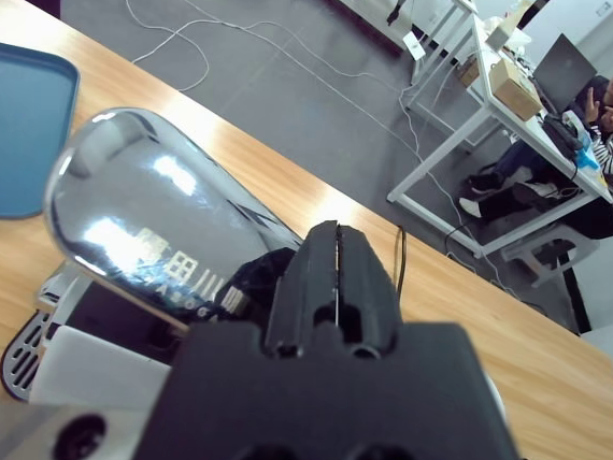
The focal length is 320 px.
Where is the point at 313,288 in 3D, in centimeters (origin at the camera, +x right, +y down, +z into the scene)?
(0.2, 1.4, 7.5)

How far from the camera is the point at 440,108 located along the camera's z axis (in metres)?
2.858

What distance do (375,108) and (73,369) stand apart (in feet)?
8.420

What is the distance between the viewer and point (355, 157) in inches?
76.80

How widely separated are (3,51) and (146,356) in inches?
18.06

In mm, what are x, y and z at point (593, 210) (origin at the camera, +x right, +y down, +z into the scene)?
(1660, -119, 1749)

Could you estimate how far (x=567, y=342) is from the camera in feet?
2.007

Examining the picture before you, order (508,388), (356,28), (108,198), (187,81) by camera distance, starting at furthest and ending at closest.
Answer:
(356,28)
(187,81)
(508,388)
(108,198)

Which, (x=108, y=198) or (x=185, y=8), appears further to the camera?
(x=185, y=8)

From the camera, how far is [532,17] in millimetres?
3234

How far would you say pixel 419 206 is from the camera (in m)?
1.874

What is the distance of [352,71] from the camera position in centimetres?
253.7

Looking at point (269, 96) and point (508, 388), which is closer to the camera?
point (508, 388)

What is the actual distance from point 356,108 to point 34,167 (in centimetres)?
219.0

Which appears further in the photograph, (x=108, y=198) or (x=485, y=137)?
(x=485, y=137)

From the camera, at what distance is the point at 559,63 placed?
168.2 cm

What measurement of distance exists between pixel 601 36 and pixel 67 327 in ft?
15.256

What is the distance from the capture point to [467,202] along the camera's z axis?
2.181m

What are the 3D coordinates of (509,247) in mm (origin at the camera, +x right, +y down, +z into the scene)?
(1404, 121, 2131)

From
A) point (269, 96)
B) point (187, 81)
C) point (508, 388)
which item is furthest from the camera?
point (269, 96)

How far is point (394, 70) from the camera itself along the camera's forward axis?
2.951 meters

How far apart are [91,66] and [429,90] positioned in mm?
3082

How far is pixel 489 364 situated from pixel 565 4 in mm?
4199
